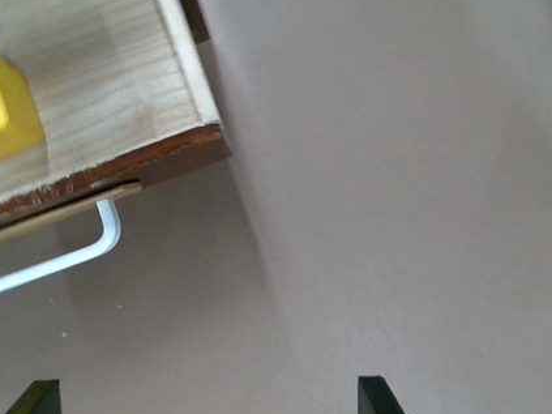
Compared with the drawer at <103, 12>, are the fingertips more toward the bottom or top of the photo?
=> bottom
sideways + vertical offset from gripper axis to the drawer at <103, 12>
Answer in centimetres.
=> 8.2 left and 16.7 up
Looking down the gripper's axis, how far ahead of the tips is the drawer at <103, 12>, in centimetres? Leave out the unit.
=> 19.8
